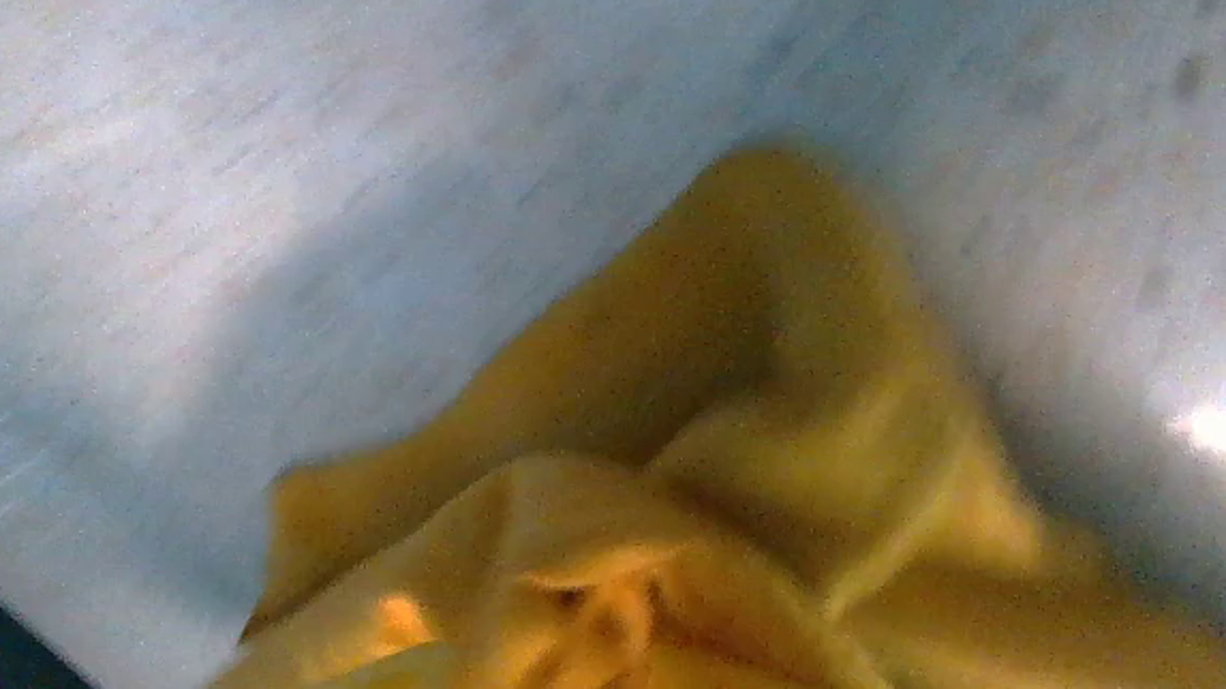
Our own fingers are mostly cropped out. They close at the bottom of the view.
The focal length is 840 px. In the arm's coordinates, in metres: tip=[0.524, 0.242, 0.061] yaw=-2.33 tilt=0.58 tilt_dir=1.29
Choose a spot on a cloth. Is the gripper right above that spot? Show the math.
Cloth: pixel (734, 458)
Spot straight below the gripper: (557, 683)
Error right in the picture ≈ 0.009 m
Error up in the picture ≈ 0.018 m
Picture right, in the arm's axes = (cos(yaw), sin(yaw)) = (cos(-2.33), sin(-2.33)) = (-0.688, -0.725)
Picture up, in the arm's axes = (-sin(yaw), cos(yaw)) = (0.725, -0.688)
Move = error right · picture right + error up · picture up = 0.009 · (-0.688, -0.725) + 0.018 · (0.725, -0.688) = (0.007, -0.019) m
Target = tip + move = (0.524, 0.242) + (0.007, -0.019) = (0.531, 0.223) m
Length of the move = √(0.007² + (-0.019)²) = 0.02025 m
Lined up (within 0.02 m)? 0.02025 ≥ 0.02, so no
